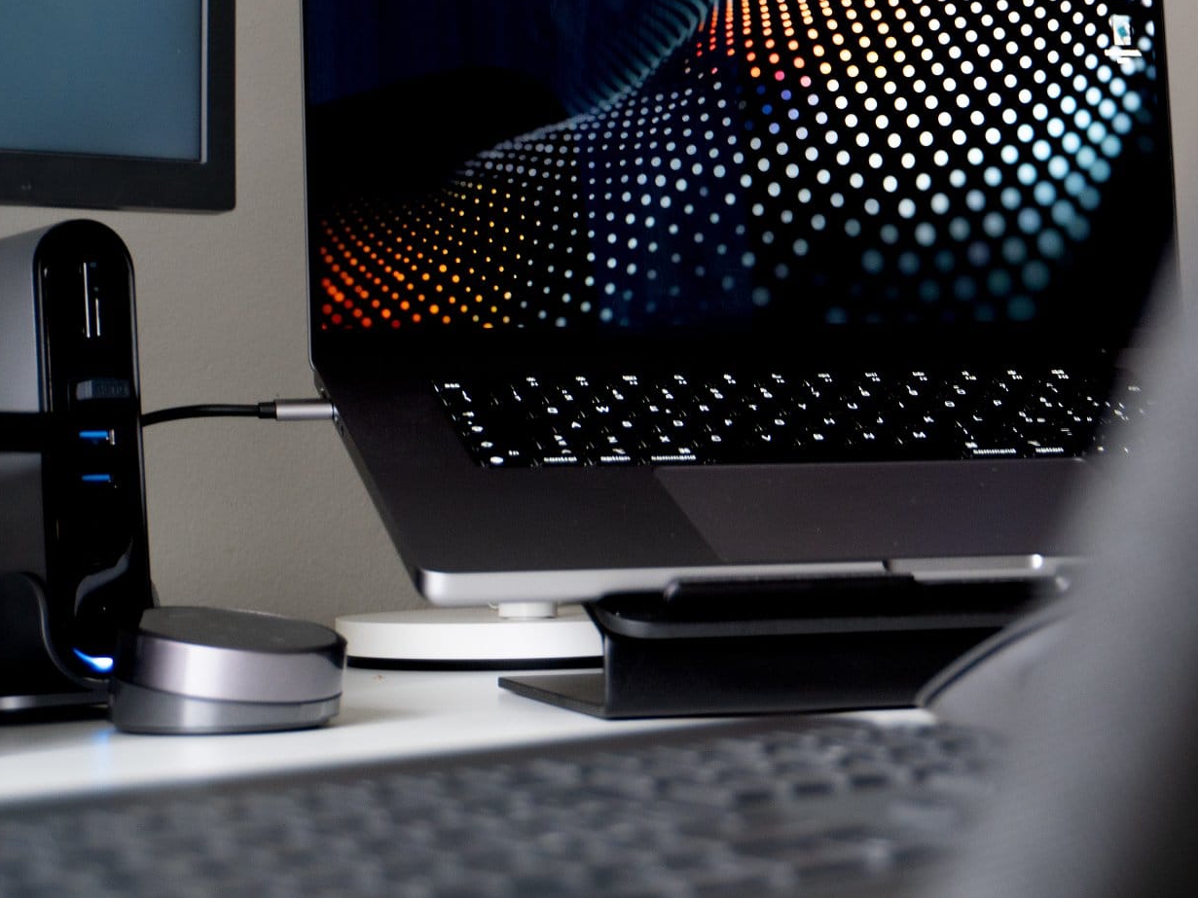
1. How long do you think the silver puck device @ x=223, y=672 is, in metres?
0.077 metres
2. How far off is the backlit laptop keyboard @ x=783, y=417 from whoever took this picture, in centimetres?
102.7 centimetres
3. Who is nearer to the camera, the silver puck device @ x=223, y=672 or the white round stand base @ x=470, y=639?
the silver puck device
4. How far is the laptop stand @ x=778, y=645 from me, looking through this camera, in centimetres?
88.0 centimetres
